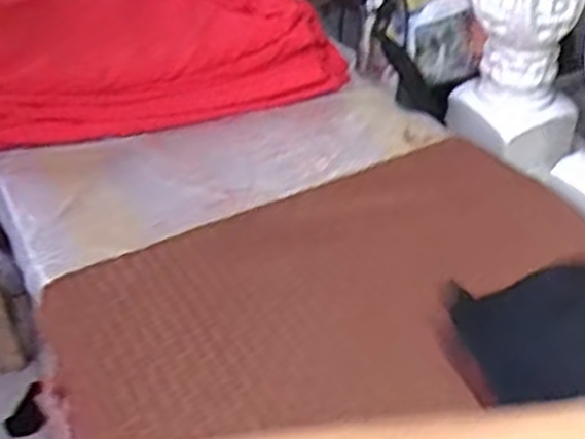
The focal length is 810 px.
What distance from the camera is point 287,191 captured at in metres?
0.905

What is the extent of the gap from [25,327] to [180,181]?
0.756 meters

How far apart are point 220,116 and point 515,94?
381mm

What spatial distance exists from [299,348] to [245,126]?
370mm

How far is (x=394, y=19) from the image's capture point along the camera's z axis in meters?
1.000

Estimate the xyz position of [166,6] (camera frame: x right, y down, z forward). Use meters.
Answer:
(-0.174, -0.296, 1.137)

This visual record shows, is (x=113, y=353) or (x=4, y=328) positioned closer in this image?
(x=113, y=353)

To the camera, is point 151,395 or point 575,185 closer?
point 151,395

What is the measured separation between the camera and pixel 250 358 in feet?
2.383

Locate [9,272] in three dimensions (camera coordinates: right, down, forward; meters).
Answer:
(-0.585, 0.109, 1.785)

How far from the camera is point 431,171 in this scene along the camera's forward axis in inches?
34.22

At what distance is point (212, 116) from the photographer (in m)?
1.036

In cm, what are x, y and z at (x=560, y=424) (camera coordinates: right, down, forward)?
(14.1, 10.7, 41.9)

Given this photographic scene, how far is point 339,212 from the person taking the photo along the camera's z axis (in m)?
0.843

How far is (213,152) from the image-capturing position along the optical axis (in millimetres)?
980

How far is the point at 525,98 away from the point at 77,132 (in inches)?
22.13

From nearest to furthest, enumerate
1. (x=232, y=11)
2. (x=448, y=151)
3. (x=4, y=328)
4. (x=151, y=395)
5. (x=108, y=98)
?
1. (x=151, y=395)
2. (x=448, y=151)
3. (x=108, y=98)
4. (x=232, y=11)
5. (x=4, y=328)

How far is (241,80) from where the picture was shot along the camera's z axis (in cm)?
105.1

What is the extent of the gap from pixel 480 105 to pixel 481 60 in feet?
0.196

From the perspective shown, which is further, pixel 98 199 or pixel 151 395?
pixel 98 199

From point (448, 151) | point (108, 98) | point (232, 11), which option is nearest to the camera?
point (448, 151)

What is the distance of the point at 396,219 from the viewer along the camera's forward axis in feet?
2.682

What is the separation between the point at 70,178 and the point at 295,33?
0.336 m
